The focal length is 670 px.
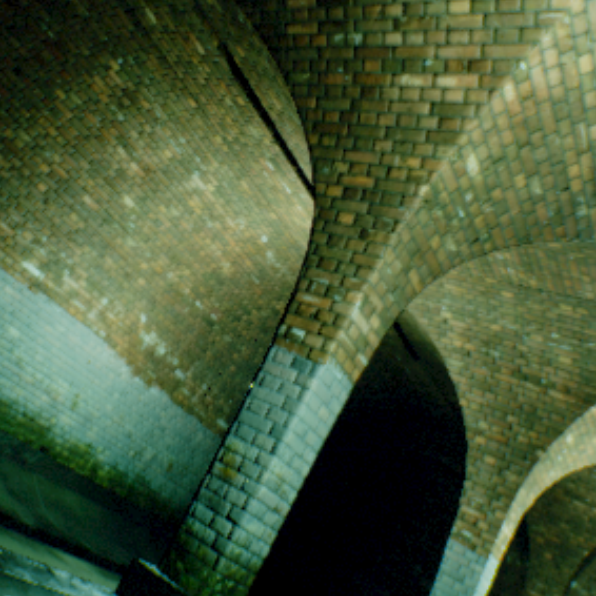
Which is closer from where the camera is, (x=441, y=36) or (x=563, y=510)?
(x=441, y=36)

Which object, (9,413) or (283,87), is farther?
(9,413)

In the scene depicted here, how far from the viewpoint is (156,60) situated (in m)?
6.95

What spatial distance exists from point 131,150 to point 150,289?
236cm

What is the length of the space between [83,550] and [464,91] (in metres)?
6.68

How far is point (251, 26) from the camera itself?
533 cm

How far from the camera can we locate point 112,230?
877cm

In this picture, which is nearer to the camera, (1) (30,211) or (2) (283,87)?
(2) (283,87)

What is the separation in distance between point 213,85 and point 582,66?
3.73m

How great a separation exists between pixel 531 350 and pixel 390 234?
4297 mm

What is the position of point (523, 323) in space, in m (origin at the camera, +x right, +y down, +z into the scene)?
(2.55, 0.24, 8.19)

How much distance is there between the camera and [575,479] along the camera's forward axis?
11.8 meters

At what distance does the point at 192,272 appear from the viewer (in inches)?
391

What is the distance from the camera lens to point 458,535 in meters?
8.60

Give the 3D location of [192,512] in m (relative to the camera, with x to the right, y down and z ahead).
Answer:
(-0.69, 1.33, 4.36)

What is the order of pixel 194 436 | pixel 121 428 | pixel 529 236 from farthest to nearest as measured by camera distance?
pixel 194 436, pixel 121 428, pixel 529 236

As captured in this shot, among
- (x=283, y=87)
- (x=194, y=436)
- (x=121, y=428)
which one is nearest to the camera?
(x=283, y=87)

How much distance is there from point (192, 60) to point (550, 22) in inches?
145

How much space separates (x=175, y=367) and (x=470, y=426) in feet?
14.6

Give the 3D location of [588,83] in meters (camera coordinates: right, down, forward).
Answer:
(1.82, -1.39, 4.38)

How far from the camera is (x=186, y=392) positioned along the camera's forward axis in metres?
11.0

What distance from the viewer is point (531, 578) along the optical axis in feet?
40.1

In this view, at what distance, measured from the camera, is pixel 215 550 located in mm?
4177
